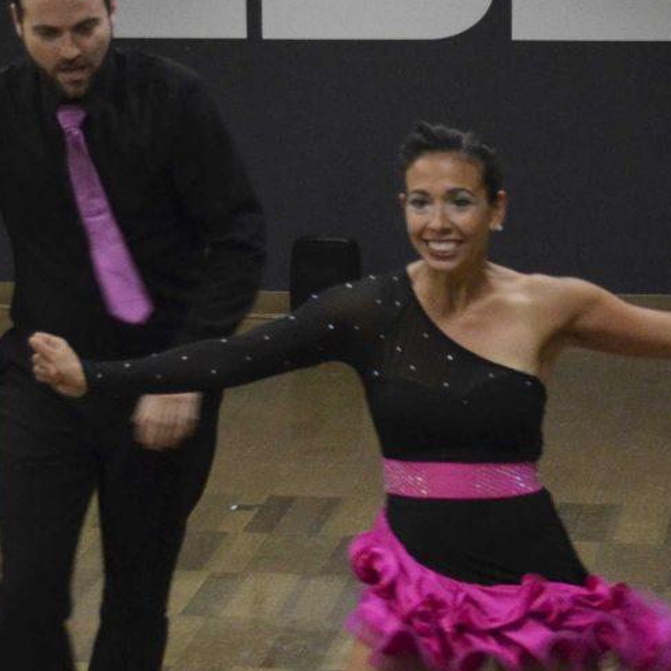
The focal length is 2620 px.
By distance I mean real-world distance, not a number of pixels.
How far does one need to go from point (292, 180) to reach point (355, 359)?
6.29 metres

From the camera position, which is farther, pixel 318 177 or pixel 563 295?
pixel 318 177

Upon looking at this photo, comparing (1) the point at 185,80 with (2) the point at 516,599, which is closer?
(2) the point at 516,599

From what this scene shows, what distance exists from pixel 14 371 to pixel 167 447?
430 millimetres

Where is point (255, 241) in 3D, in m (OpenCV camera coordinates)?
(-0.15, -0.17, 4.79)

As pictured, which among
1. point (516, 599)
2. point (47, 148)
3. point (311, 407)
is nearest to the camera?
point (516, 599)

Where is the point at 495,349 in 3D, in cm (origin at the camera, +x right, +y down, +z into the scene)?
(24, 2, 393)

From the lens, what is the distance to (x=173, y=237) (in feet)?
15.9

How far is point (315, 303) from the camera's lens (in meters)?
4.07

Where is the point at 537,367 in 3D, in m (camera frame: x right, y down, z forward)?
(0.30, 0.05, 3.95)

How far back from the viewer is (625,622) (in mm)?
3918

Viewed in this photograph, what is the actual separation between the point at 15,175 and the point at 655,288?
5693 mm

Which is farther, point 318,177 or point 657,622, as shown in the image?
point 318,177

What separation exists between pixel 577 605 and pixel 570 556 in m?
0.12

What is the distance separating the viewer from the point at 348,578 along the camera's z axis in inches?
270

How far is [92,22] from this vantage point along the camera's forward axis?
15.1 feet

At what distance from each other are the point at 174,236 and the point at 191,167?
145 millimetres

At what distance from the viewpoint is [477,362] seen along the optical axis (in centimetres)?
392

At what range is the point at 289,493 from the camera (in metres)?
7.74

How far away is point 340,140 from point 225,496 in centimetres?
282

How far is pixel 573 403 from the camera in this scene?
8946 millimetres

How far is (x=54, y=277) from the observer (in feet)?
15.8

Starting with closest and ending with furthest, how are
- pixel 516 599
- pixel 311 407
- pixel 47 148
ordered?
pixel 516 599 < pixel 47 148 < pixel 311 407
